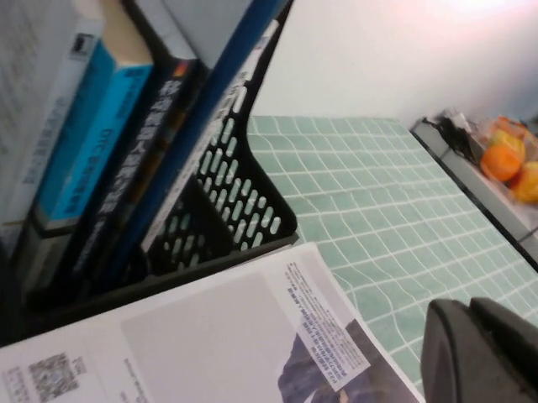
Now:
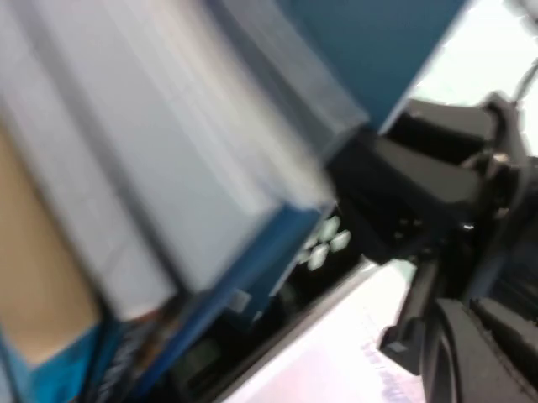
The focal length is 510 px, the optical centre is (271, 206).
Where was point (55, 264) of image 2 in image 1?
[116, 37]
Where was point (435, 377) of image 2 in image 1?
on the gripper
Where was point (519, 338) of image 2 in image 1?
on the gripper
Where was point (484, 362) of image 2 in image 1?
on the gripper
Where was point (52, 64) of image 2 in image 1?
out of view
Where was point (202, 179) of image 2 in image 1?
out of view
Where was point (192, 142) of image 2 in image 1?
out of view
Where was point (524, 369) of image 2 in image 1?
on the gripper
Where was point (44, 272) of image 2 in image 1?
[110, 38]
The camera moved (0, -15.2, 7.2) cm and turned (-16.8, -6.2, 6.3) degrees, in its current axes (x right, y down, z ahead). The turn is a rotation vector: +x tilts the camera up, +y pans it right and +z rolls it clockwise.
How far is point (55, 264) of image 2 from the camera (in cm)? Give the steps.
In image 1: (116, 37)
Lens distortion: small
Without the rotation = (116, 37) rotated by (16.8, 6.2, -6.3) degrees = (128, -125)
Parallax in y = -125 − 264 = -389 px
Pixels from centre = -125 − 206 = -331 px
Depth = (focal length × move down − pixels from centre × move ahead) / parallax = (510 × (-15.2) − (-331) × 7.2) / (-389) = (-7752 − (-2383.2)) / (-389) = -5368.8 / (-389) = 13.8 cm
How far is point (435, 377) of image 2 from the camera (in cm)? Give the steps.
In image 1: it moves with the camera, so can't triangulate
Depth by eye ≈ 10.6 cm
